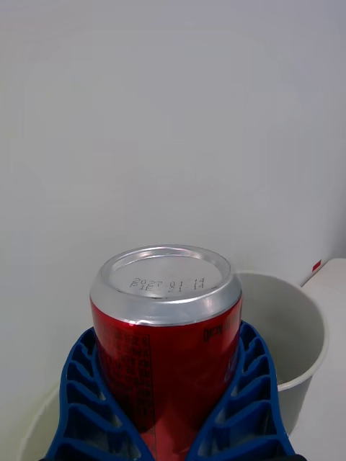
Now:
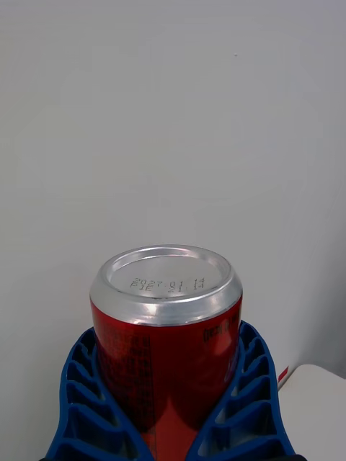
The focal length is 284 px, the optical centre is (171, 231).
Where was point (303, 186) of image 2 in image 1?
[326, 119]
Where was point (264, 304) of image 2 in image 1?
[298, 210]
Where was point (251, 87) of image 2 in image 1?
[281, 59]
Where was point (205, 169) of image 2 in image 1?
[252, 124]
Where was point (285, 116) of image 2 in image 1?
[309, 70]
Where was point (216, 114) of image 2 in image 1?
[258, 86]
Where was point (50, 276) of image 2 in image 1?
[180, 196]
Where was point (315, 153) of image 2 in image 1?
[337, 90]
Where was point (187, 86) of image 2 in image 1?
[239, 75]
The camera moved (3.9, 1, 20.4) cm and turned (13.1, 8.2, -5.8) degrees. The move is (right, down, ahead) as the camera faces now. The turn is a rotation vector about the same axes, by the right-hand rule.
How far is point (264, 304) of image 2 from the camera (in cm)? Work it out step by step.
Same point in image 1: (298, 210)
Lens distortion: small
With the camera's turn undone = (298, 210) rotated by (-13.1, -8.2, 5.8) degrees = (251, 285)
Disparity in y = 285 - 304 = -19 px
Pixels from centre = 285 - 231 = 54 px
Depth = (focal length × move down - pixels from centre × move ahead) / disparity = (284 × 1 - 54 × 20.4) / (-19) = (284 - 1101.6) / (-19) = -817.6 / (-19) = 43.0 cm
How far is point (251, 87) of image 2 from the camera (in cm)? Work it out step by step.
Same point in image 1: (281, 59)
Lens distortion: small
With the camera's turn undone = (281, 59) rotated by (-13.1, -8.2, 5.8) degrees = (240, 151)
Disparity in y = 151 - 87 = 64 px
Pixels from centre = 151 - 231 = -80 px
Depth = (focal length × move down - pixels from centre × move ahead) / disparity = (284 × 1 - (-80) × 20.4) / 64 = (284 - (-1632)) / 64 = 1916 / 64 = 29.9 cm
